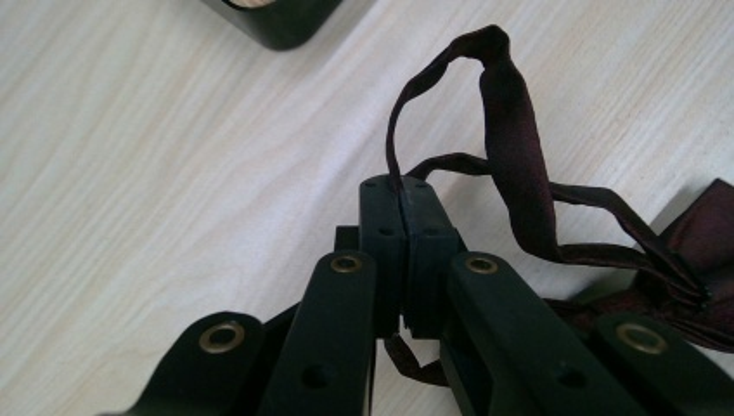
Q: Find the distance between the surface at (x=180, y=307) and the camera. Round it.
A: 16 centimeters.
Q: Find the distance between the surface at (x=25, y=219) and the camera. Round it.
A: 19 centimeters.
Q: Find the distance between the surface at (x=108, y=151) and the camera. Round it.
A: 18 centimeters.
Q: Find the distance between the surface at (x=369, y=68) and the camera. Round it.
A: 17 centimeters.
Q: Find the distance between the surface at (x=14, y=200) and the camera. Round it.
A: 19 centimeters.
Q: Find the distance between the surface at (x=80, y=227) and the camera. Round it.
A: 18 centimeters.
